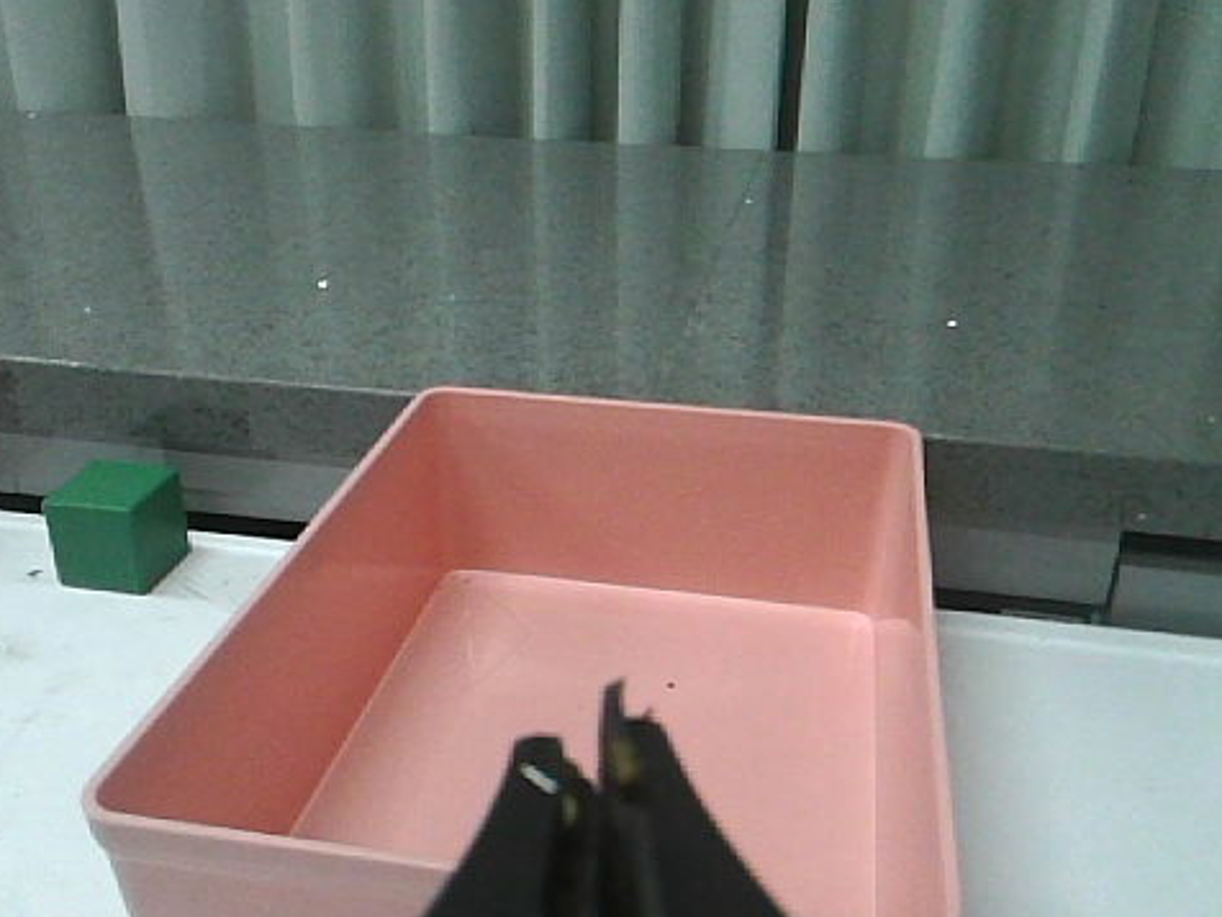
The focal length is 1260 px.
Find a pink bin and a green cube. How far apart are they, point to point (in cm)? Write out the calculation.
Pink bin: pixel (522, 550), depth ≈ 63.9 cm
Green cube: pixel (119, 525), depth ≈ 62.4 cm
Offset in the image plane ≈ 19.8 cm
Depth offset = 63.9 - 62.4 = 1.5 cm
Total distance = √(offset in the image plane² + depth offset²) = √(19.8² + 1.5²) = 19.9 cm
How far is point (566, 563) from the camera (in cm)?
63.8
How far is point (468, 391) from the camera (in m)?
0.605
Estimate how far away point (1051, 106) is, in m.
1.122
